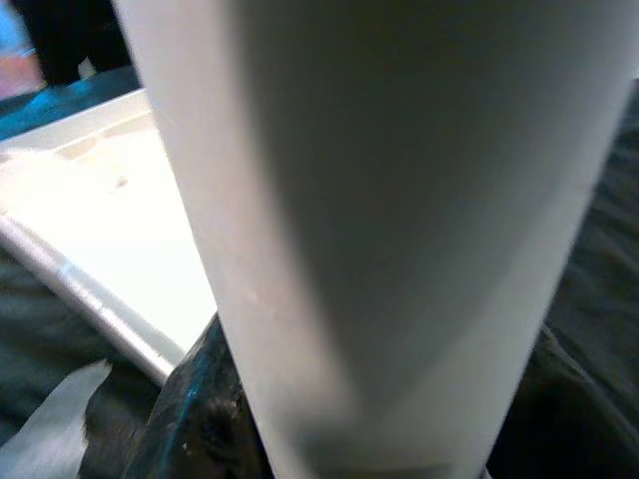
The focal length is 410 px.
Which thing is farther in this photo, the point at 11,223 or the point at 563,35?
the point at 11,223

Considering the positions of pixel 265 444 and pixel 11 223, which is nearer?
pixel 265 444

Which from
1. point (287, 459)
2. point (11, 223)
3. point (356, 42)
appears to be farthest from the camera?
point (11, 223)

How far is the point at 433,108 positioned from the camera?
0.044m

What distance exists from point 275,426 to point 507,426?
3.5 cm

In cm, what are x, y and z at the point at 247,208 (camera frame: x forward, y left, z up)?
(5.2, 0.9, 0.3)

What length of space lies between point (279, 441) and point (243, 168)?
41mm

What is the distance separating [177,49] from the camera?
0.154 ft

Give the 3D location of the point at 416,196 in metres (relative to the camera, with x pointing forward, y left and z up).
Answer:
(0.048, -0.012, 0.005)

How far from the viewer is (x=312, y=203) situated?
0.161 feet

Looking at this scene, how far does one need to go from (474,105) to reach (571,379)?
1.77 inches

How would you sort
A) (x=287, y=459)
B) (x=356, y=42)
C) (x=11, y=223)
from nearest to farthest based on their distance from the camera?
(x=356, y=42) < (x=287, y=459) < (x=11, y=223)

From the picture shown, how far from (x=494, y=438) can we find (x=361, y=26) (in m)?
0.061

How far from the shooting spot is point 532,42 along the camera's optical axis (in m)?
0.043

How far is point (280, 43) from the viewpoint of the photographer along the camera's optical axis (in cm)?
4.2

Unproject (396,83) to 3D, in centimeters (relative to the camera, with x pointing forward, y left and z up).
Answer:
(4.3, -0.8, 1.6)

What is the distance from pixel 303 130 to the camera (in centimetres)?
4.6

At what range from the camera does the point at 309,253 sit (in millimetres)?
51

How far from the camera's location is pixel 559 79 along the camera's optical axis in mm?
49

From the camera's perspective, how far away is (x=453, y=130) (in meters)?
0.046

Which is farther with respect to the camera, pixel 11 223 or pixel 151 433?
pixel 11 223

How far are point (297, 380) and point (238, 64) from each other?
4.1 cm
